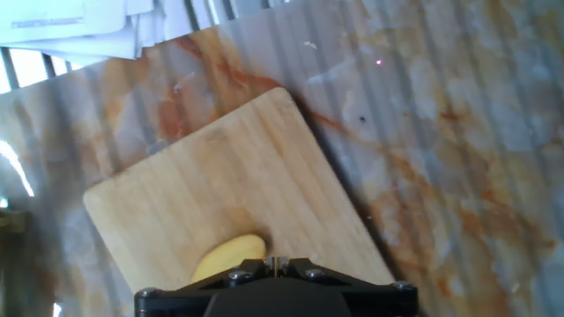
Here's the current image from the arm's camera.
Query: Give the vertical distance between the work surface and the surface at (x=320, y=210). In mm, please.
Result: 18
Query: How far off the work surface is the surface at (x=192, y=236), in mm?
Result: 18
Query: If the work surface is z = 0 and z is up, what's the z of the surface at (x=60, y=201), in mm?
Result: 0
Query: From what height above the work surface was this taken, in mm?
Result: 424
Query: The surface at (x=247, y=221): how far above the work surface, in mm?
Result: 17
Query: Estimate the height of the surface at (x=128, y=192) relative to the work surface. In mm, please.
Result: 19
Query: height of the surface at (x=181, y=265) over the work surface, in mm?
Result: 19
